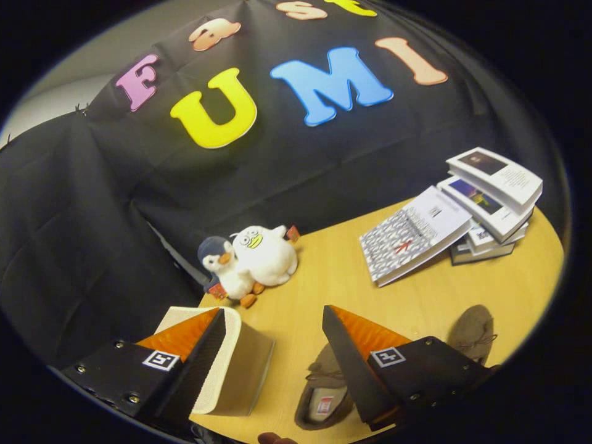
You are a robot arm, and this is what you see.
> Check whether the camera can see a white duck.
Yep
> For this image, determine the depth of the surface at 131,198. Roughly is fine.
~0.77 meters
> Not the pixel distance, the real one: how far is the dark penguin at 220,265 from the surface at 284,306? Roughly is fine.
~0.21 meters
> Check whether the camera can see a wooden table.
Yep
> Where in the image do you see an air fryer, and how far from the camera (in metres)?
I don't see the air fryer anywhere in the frame.
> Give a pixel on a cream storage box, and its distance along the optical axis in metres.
243,364, 0.26 meters
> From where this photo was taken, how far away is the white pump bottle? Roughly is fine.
I can't see the white pump bottle here.
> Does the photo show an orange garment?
Nope
